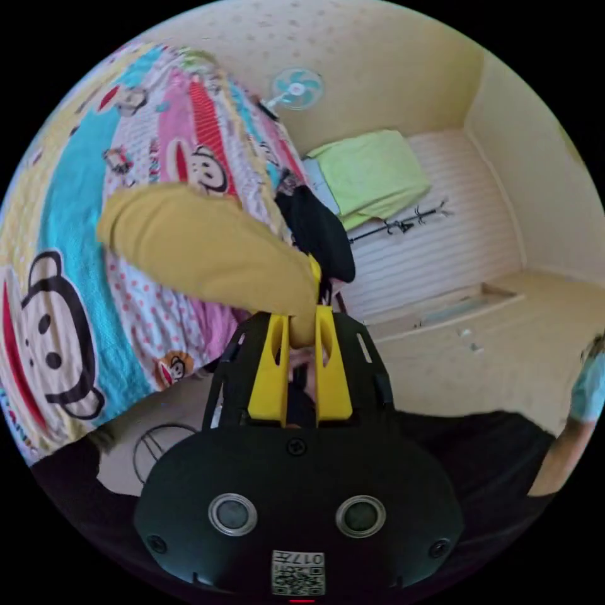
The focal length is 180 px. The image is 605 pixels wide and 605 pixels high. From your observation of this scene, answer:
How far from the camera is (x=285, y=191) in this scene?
0.572 meters

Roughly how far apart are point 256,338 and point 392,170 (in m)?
2.143

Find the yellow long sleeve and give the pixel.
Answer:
(208,249)

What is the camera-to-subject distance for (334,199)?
1619 mm

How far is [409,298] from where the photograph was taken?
2.040m

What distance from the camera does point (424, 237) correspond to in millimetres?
1724

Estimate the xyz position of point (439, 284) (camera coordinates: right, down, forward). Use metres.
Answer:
(1.660, -0.289, 1.836)

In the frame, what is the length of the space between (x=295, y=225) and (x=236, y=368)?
23.15 inches

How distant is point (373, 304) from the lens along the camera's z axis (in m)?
2.264

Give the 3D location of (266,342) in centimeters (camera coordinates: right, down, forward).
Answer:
(-2.1, 1.8, 9.0)

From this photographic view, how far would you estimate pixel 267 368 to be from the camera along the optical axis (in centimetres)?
7.7

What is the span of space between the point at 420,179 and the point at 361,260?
118.4 centimetres

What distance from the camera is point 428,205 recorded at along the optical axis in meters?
1.548

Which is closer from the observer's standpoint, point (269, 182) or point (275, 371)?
point (275, 371)

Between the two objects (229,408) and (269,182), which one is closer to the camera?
(229,408)

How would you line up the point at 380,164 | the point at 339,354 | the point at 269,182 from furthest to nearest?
the point at 380,164 → the point at 269,182 → the point at 339,354

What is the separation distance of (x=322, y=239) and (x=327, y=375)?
576 mm

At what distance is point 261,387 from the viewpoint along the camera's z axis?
0.069 metres
